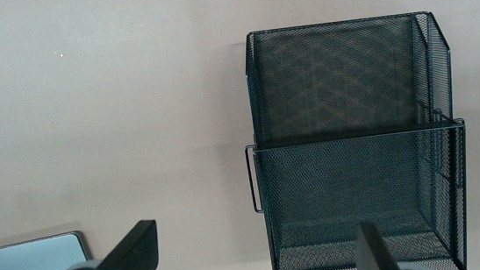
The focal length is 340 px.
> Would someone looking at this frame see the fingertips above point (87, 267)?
Yes.
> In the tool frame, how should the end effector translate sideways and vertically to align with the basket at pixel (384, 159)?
The gripper should go 17.9 cm right and 6.8 cm down.
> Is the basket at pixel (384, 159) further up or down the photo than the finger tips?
In the photo, the basket at pixel (384, 159) appears further up.
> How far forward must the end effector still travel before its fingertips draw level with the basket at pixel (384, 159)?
About 37.8 cm.
